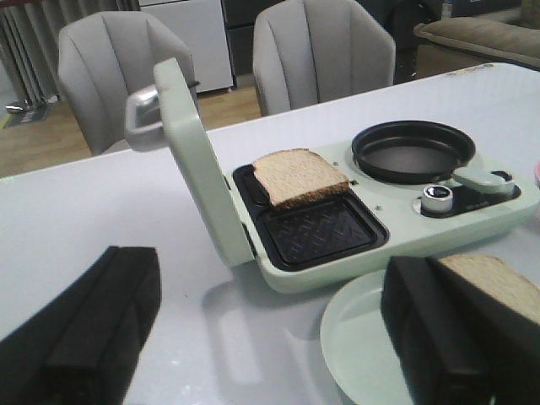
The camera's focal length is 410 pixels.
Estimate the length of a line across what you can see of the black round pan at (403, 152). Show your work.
Physical size ≈ 16.0 cm
Edge pixels: (353, 152), (474, 152)
Size in the image = 474 - 353 = 121 px
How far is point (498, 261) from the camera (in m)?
0.43
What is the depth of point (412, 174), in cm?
52.3
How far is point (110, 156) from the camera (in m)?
0.85
